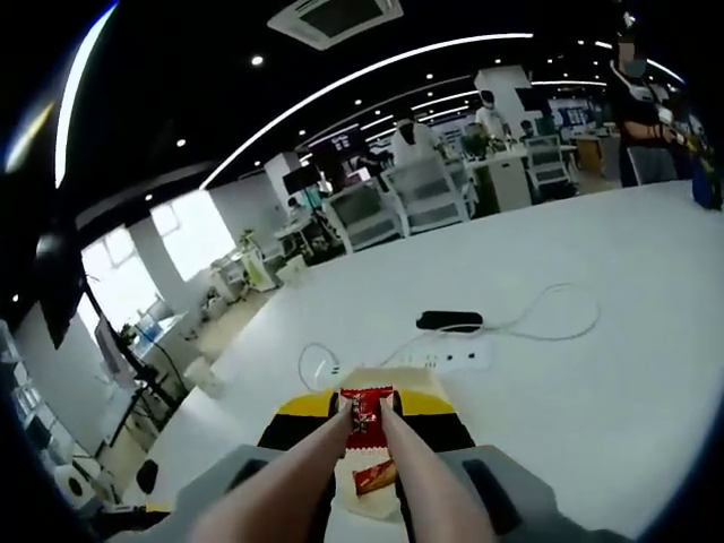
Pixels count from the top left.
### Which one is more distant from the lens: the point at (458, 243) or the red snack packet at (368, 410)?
point at (458, 243)

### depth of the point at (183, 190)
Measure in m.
3.794

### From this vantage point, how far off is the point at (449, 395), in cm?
26.8

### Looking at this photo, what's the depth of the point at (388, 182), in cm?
154.8

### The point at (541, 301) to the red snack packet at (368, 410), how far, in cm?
36.6

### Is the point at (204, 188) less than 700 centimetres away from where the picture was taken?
Yes.

